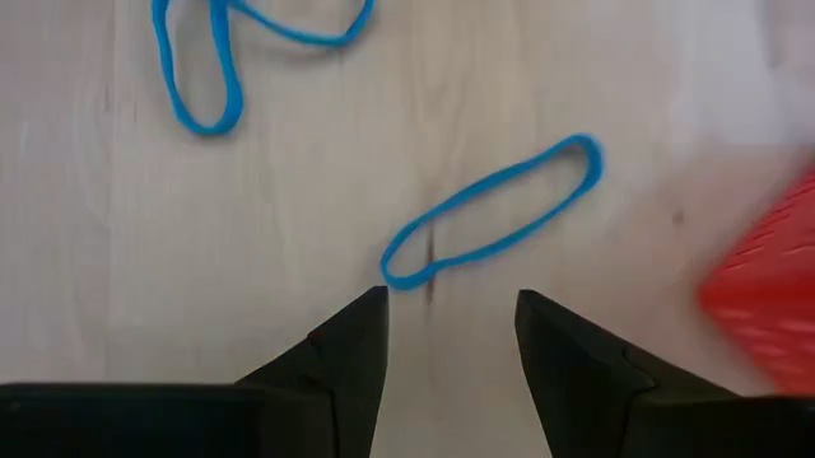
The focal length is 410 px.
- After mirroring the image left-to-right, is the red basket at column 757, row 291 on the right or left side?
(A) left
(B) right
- A
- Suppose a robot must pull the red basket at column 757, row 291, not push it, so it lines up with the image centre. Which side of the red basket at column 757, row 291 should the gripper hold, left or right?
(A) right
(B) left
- B
